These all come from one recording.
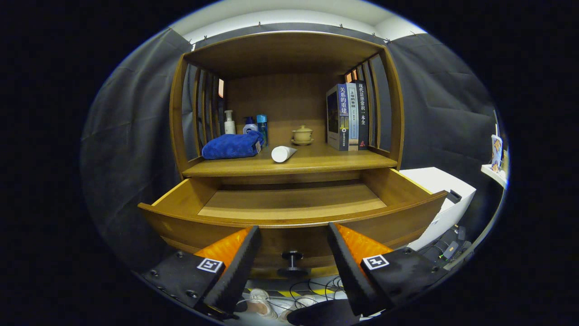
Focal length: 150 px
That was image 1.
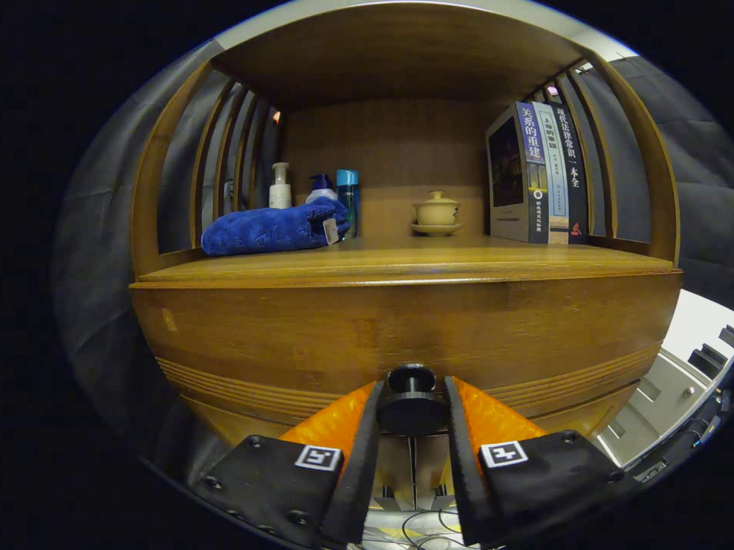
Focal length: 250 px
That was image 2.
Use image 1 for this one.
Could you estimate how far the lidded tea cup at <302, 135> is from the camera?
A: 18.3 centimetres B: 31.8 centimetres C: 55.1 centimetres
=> C
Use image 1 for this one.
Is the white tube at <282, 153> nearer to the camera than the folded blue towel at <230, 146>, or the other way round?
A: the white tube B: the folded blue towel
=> A
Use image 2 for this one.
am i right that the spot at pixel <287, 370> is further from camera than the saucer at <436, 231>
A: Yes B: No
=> B
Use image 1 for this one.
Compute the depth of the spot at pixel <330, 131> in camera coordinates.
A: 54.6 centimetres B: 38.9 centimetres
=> A
